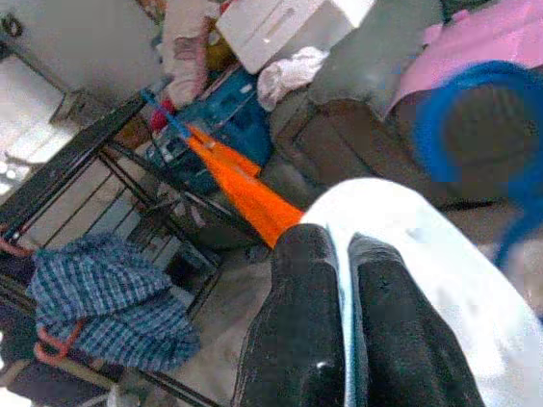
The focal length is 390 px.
1. What is the real-world size of the white cloth at (283, 76) at its longest? Reply in plain English.
I'd say 207 millimeters.
2. Q: distance between the white cloth at (283, 76) and the white garment at (502, 338)? Reply in plain English.
I'd say 957 millimeters.
3. Of the white cloth at (283, 76) and the white garment at (502, 338), which is a longer way from the camera? Reply in plain English.
The white cloth sits farther back.
